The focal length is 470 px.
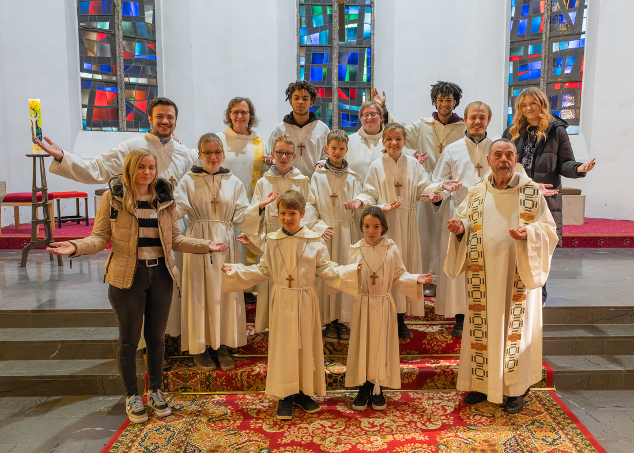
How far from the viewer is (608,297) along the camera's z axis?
4.93 metres

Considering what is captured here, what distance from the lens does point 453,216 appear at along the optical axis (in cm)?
433

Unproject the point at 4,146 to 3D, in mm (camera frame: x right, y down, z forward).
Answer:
(-6202, -1598, 9250)

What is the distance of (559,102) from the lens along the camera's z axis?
33.6 ft

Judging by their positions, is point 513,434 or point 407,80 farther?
point 407,80

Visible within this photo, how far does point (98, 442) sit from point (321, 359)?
1635 mm

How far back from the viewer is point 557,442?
3092mm

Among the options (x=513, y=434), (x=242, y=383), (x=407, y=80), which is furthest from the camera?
(x=407, y=80)

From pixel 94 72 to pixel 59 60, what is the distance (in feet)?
2.51

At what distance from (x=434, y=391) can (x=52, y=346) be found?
341 cm

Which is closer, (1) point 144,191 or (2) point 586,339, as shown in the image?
(1) point 144,191

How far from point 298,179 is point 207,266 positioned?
1083 mm

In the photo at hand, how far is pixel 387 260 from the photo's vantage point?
3410 mm

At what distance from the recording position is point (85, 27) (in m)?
9.75

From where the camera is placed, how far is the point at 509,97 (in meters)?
10.3

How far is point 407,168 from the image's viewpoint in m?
4.16

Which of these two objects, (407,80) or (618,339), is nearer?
(618,339)

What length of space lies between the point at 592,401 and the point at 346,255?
2.32 meters

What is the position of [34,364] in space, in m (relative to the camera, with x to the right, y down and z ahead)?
(-2.51, 1.23, 4.14)

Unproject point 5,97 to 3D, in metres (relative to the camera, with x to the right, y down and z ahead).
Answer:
(-6.08, -2.53, 9.09)

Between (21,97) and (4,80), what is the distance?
0.41 m

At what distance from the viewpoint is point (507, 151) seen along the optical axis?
323 cm

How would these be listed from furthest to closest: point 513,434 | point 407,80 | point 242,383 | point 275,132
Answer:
1. point 407,80
2. point 275,132
3. point 242,383
4. point 513,434
